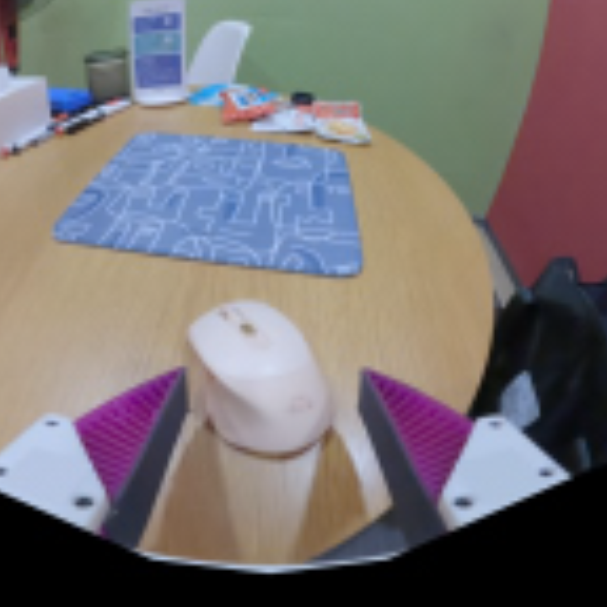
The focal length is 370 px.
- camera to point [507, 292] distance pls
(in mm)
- 1464 mm
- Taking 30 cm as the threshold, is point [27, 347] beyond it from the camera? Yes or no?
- no
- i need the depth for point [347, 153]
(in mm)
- 485 mm
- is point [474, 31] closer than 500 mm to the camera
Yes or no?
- no
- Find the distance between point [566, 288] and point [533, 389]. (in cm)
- 14.9 cm
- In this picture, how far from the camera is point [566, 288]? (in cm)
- 41.6 cm
